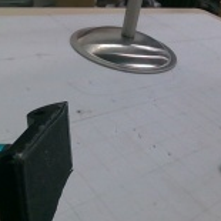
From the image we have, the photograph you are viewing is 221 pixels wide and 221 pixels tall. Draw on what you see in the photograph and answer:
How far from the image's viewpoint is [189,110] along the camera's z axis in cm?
32.3

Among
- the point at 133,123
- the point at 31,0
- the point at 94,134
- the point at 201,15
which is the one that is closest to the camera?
the point at 94,134

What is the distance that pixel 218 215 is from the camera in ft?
0.687

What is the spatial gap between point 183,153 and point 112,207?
88mm

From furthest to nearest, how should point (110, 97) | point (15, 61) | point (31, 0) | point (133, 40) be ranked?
point (31, 0)
point (133, 40)
point (15, 61)
point (110, 97)

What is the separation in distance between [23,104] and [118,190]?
12.2 cm

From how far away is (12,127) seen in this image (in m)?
0.254

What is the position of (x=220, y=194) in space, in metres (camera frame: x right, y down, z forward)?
(0.083, 0.064, 0.227)

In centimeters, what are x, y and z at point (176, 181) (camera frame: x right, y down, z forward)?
(5.0, 5.4, 23.1)

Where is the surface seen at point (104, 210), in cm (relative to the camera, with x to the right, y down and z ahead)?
(-0.3, 6.4, 20.0)

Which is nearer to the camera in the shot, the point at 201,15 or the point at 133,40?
the point at 133,40

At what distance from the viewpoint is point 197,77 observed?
1.301 ft

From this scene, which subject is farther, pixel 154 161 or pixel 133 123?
pixel 133 123

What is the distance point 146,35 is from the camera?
18.20 inches

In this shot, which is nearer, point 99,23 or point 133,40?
point 133,40

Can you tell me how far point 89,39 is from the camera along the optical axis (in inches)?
16.43

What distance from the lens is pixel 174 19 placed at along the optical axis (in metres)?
0.614

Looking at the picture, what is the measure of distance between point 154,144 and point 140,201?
6.6 centimetres

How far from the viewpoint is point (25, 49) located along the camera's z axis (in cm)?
37.5

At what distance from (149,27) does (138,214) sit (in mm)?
398

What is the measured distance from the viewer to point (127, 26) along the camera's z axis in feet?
1.357

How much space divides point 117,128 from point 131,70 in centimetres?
11.8

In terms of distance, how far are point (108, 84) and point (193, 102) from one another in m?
0.095
